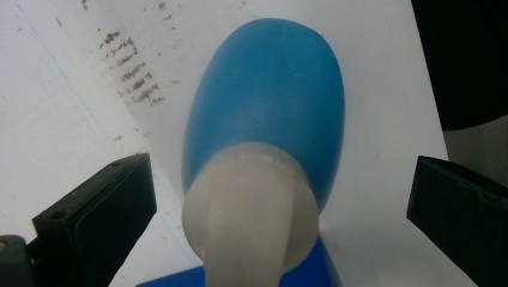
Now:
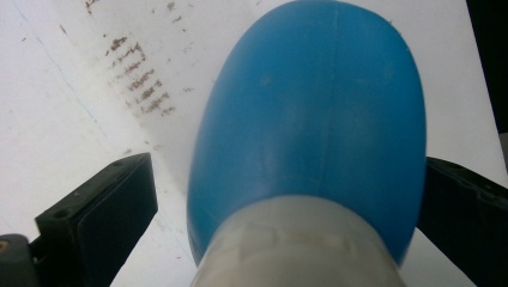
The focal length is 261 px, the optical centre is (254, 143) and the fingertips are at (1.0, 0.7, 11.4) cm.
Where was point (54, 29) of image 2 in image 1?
[50, 21]
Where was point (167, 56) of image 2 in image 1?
[157, 51]
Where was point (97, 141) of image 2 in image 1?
[89, 128]
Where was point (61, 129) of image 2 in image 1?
[54, 116]
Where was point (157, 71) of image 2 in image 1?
[148, 64]
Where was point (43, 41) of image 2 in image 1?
[39, 32]
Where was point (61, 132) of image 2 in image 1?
[54, 118]
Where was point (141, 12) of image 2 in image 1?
[135, 10]
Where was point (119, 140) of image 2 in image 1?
[110, 127]
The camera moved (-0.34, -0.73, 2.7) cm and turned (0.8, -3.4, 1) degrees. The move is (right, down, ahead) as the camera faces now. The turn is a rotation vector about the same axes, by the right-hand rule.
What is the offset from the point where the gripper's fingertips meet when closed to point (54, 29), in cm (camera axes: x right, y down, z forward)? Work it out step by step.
Same point in image 1: (50, 21)
Lens distortion: small
Corrected for the turn = (50, 21) rotated by (-0.8, 3.4, -1) degrees = (73, 34)
Parallax in x = 73 - 54 = 19 px
Pixels from centre = 73 - 254 = -181 px
Depth = (focal length × move right - pixels from centre × move ahead) / parallax = (261 × (-0.34) - (-181) × 2.7) / 19 = (-88.74 - (-488.7)) / 19 = 399.96 / 19 = 21.1 cm
Right of the camera ≈ -16.3 cm
Down from the camera ≈ -9.4 cm
From the fingertips = (right, down, depth) - fingertips = (-16.3, -9.4, 21.1) - (1.0, 0.7, 11.4) = (-17.3, -10.1, 9.7) cm
Between the fingers? no
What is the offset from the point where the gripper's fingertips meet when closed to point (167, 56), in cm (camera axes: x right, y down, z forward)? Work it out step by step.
Same point in image 1: (157, 51)
Lens distortion: small
Corrected for the turn = (157, 51) rotated by (-0.8, 3.4, -1) degrees = (173, 58)
Parallax in x = 173 - 167 = 6 px, too small to triangulate
Estimated depth ≈ 20.9 cm
Right of the camera = (x - centre x) × depth / focal length = (167 - 254) × 20.9 / 261 = -7.0 cm
Down from the camera = (y - centre y) × depth / focal length = (56 - 143) × 20.9 / 261 = -7.0 cm
From the fingertips = (right, down, depth) - fingertips = (-7.0, -7.0, 20.9) - (1.0, 0.7, 11.4) = (-8.0, -7.7, 9.5) cm
Between the fingers? no
